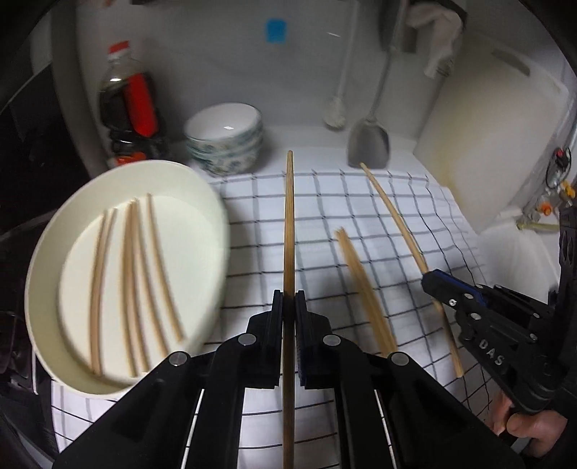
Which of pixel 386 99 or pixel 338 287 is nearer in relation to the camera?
pixel 338 287

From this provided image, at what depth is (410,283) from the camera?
26.6 cm

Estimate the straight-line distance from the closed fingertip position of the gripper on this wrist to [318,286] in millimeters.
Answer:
130

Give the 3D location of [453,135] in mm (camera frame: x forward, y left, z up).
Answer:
(342, -360, 230)

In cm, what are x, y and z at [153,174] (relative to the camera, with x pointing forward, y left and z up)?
(25.5, 18.6, 9.2)

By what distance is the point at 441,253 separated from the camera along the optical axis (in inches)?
11.63

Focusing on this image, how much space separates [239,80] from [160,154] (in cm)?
17.9

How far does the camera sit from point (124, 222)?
24.7cm

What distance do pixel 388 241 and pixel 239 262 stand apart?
0.694ft

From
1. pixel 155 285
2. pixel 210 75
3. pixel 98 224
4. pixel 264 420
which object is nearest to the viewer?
pixel 264 420

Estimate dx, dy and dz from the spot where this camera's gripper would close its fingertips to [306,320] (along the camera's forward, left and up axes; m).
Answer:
(-0.041, -0.008, 0.001)

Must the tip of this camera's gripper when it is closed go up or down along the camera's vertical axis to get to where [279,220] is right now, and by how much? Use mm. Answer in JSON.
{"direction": "up", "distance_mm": 63}

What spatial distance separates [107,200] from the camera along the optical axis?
0.247m

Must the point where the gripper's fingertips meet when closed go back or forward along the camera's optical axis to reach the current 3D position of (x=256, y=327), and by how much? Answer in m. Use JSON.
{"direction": "back", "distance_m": 0.041}

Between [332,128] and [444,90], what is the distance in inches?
11.78

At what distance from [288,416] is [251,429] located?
10.6cm

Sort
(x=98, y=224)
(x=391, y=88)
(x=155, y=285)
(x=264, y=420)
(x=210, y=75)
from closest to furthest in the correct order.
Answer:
(x=264, y=420)
(x=155, y=285)
(x=98, y=224)
(x=210, y=75)
(x=391, y=88)

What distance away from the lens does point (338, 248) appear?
11.32 inches

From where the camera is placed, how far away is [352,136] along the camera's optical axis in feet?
1.159

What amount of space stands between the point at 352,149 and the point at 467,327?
344 mm

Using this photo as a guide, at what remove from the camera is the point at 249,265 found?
261 mm

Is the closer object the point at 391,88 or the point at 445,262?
the point at 445,262

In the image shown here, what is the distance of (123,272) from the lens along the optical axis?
206mm

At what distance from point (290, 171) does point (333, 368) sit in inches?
6.56

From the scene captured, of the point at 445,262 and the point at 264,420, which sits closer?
the point at 264,420

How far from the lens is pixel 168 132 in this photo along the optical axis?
335 millimetres

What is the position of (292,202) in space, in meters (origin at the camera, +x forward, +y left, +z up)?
(0.183, -0.003, 0.032)
